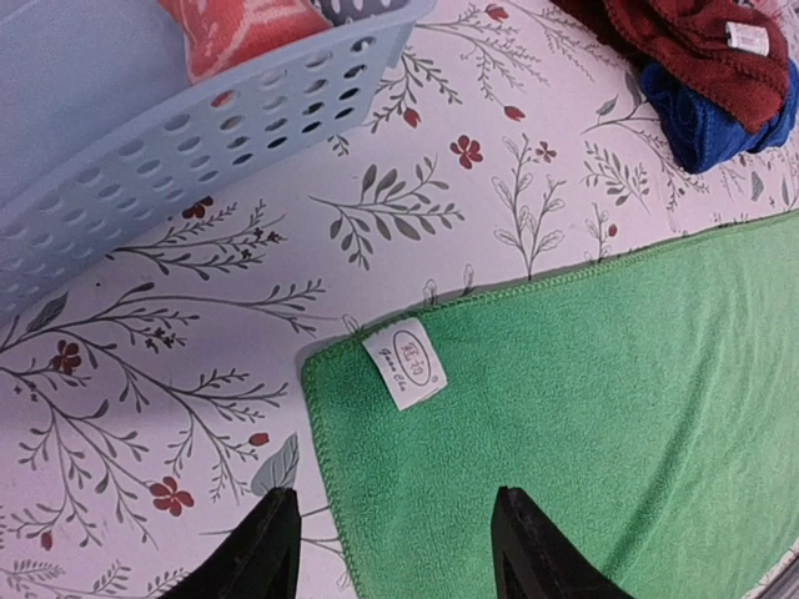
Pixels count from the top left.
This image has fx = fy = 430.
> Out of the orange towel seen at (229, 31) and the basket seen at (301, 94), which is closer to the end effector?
The basket.
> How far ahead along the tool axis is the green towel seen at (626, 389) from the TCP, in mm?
Around 96 mm.
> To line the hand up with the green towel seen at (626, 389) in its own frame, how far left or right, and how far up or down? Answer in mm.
121 mm to the right, 44 mm down.
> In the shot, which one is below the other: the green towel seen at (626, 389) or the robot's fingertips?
The robot's fingertips.
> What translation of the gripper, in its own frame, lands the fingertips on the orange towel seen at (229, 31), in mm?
58 mm to the left, 117 mm up, 85 mm forward.
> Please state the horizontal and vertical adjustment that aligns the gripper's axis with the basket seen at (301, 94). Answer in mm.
31 mm to the left, 92 mm up.
